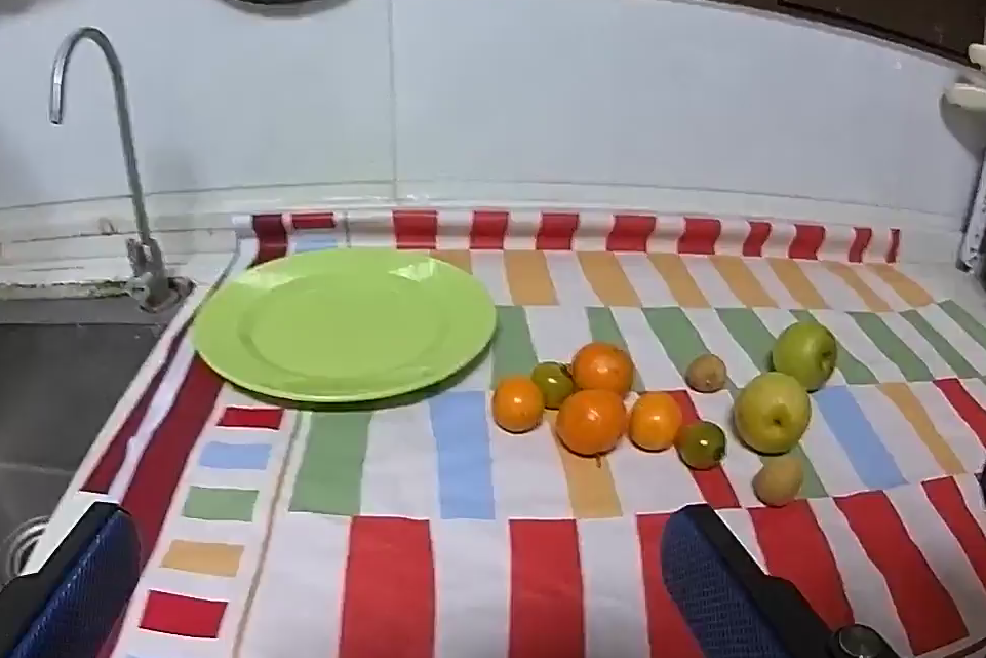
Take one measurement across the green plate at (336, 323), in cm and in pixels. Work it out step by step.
Actual size ~ 21.7 cm
Opposite edges: (195, 325), (495, 325)
Size in pixels = 495 - 195 = 300 px
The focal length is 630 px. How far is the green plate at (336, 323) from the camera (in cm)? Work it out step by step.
Depth = focal length * actual size / size in pixels = 630 * 21.7 / 300 = 45.6 cm
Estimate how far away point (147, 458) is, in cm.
35.1
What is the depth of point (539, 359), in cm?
43.2
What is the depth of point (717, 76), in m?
0.513
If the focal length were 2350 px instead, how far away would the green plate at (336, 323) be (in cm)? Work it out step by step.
Depth = focal length * actual size / size in pixels = 2350 * 21.7 / 300 = 170.0 cm
